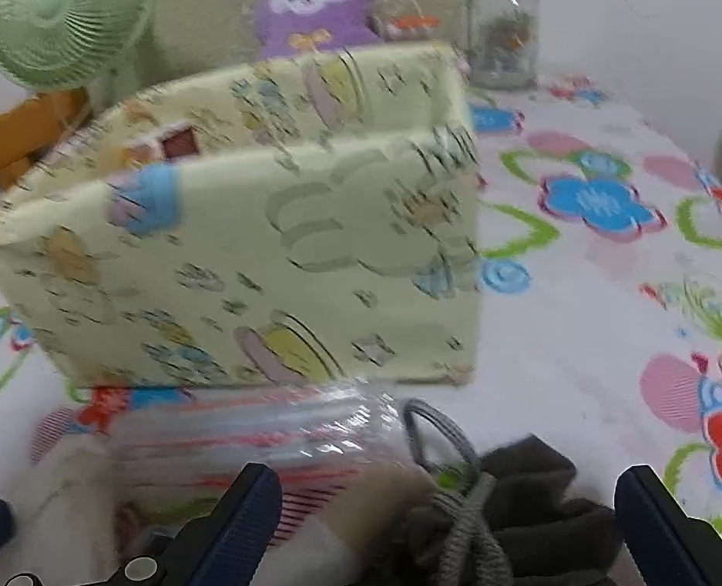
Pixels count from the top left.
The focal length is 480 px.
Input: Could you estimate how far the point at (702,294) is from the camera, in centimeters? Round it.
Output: Looks like 19 cm.
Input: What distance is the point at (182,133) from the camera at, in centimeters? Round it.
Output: Around 22 cm.
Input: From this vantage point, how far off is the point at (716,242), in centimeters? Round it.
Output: The camera is 22 cm from the point at (716,242).
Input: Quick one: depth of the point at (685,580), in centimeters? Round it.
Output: About 6 cm from the camera.
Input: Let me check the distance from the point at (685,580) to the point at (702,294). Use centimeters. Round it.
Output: Roughly 18 cm.
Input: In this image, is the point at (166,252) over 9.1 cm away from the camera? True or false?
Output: True.
